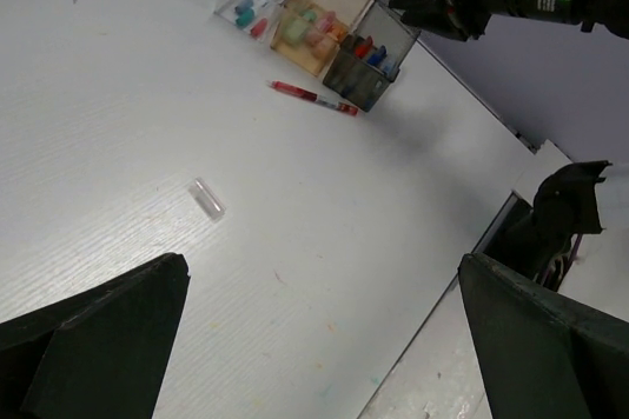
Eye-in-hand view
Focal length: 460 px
1. lateral delta fingertips to the red pen at pixel <278, 86>
In m, please.
0.067 to the left
2. What's the distance from my viewpoint to the red pen at pixel <278, 86> in m? Leave out the unit.
0.556
